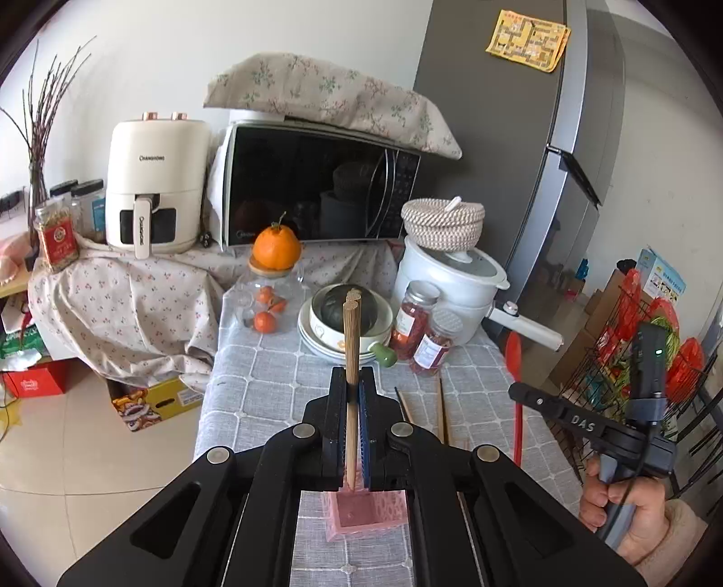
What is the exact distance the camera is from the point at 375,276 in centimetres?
83.2

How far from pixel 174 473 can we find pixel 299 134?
0.799 m

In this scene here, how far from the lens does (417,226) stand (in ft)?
1.692

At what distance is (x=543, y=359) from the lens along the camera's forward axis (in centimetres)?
121.6

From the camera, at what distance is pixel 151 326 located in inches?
19.10

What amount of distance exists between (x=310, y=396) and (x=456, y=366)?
30.5 centimetres

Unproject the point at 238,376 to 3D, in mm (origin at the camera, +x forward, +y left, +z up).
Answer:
(405, 183, -114)

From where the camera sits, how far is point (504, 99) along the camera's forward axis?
1.726ft

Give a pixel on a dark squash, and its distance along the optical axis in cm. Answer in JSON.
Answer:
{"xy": [330, 307], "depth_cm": 46.7}

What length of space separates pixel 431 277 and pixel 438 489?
47.8 cm

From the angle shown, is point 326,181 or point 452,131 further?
point 452,131

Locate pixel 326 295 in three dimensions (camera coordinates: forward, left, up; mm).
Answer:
(487, 48, 17)

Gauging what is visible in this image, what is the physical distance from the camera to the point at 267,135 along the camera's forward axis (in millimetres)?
421

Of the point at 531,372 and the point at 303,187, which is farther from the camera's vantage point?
the point at 531,372

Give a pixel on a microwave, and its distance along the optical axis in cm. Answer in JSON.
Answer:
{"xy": [316, 190], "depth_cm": 55.4}

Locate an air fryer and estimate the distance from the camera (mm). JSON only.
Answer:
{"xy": [153, 185], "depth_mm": 393}

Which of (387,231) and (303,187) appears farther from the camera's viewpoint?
(387,231)

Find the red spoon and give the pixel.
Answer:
(514, 361)

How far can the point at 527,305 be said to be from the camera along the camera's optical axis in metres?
0.741

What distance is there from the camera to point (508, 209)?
62.6 centimetres

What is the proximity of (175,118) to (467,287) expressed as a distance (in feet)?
2.235

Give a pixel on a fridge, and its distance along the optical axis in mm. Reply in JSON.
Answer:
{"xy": [533, 158], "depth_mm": 524}

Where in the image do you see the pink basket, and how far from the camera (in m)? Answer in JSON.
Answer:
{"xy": [361, 515], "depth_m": 0.265}
